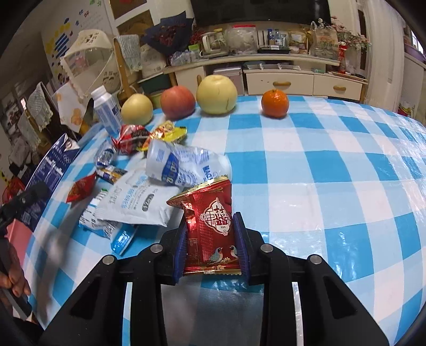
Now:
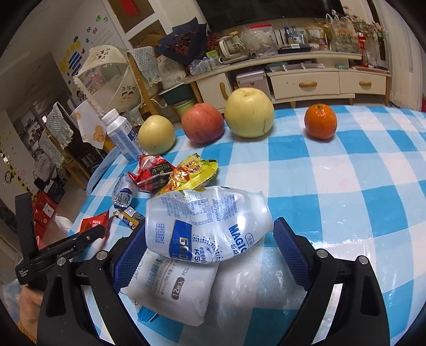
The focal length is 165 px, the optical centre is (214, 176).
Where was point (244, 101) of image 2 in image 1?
[212, 84]
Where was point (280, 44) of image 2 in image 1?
[260, 45]
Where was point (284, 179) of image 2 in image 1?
[238, 141]
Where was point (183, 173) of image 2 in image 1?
[159, 134]
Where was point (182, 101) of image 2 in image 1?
[159, 91]
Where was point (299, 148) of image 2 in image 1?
[254, 122]
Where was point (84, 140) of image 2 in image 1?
[62, 122]
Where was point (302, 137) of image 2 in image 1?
[258, 115]
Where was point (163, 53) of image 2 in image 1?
[148, 42]
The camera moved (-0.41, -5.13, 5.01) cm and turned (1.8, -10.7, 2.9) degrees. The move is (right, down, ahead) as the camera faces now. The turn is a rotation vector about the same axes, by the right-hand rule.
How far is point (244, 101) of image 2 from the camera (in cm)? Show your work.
Match in image 1: (212, 84)
Lens distortion: too large to triangulate
Depth by eye ≈ 21.5 cm
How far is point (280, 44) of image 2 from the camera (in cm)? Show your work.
Match in image 1: (260, 45)
Lens distortion: too large to triangulate
Depth by eye ≈ 86.7 cm
